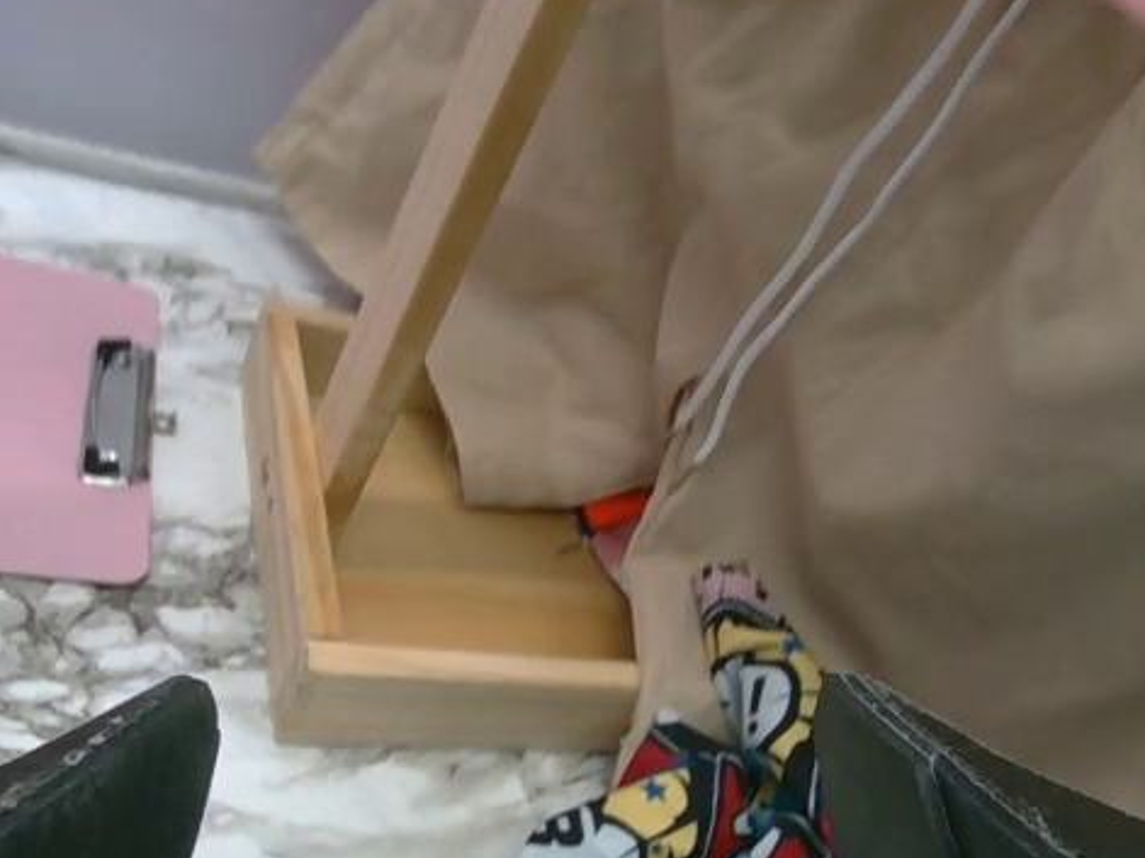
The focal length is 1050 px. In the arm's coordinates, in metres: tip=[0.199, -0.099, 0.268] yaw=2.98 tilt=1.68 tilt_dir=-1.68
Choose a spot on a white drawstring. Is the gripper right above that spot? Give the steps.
White drawstring: pixel (944, 49)
Where the gripper would land: below the image
Error right in the image ≈ 0.134 m
Error up in the image ≈ 0.309 m
Image right, in the arm's axes = (cos(yaw), sin(yaw)) = (cos(2.98), sin(2.98)) = (-0.987, 0.161)
Image up, in the arm's axes = (-sin(yaw), cos(yaw)) = (-0.161, -0.987)
Move = error right × image right + error up × image up = 0.134 × (-0.987, 0.161) + 0.309 × (-0.161, -0.987) = (-0.182, -0.283) m
Goal = tip + move = (0.199, -0.099) + (-0.182, -0.283) = (0.017, -0.382) m
Length of the move = √((-0.182)² + (-0.283)²) = 0.336 m
Lined up (within 0.02 m)? 0.336 ≥ 0.02, so no
